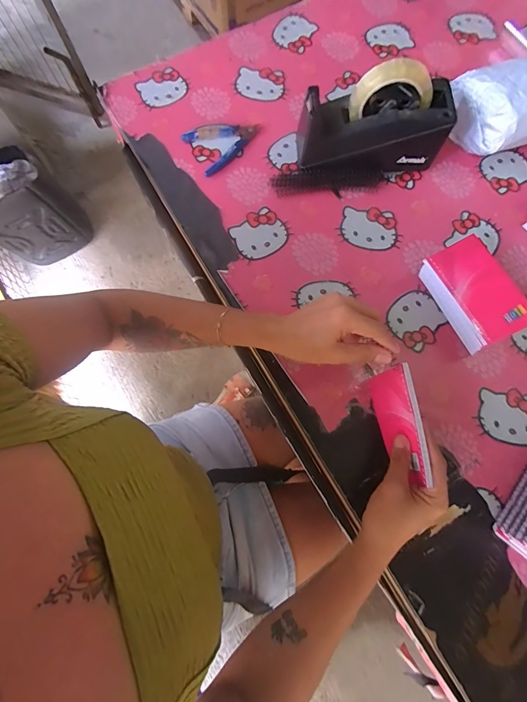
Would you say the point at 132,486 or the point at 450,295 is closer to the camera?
the point at 132,486

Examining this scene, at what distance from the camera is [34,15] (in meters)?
1.42

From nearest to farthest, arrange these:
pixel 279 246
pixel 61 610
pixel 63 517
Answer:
pixel 61 610, pixel 63 517, pixel 279 246

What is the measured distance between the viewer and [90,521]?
0.23 meters

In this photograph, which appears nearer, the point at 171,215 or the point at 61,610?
the point at 61,610

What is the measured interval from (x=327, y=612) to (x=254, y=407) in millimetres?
349

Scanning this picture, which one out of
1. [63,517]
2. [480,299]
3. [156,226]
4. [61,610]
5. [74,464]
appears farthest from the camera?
[156,226]

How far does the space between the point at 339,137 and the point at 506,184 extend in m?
0.28

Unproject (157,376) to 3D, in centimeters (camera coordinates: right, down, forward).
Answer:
(-41.4, 9.8, 137.2)

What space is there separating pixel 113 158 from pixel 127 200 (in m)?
0.22

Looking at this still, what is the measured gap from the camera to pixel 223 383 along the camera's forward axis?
4.472 feet

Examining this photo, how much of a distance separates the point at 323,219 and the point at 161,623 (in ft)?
1.65

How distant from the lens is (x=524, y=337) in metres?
0.49

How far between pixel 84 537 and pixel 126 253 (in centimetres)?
143.3

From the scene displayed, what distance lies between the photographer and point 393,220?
0.53 m

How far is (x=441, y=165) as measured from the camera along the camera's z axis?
559mm

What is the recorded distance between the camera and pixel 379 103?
18.69 inches

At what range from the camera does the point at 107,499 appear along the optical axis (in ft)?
0.79

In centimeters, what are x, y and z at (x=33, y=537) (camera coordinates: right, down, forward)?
(-12.7, 10.3, 19.5)

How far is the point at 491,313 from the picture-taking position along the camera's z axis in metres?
0.44

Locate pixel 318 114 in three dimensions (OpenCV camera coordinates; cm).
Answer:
(7.3, -31.2, 46.5)

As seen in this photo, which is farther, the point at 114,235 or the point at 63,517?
the point at 114,235

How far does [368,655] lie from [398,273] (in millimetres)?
1239
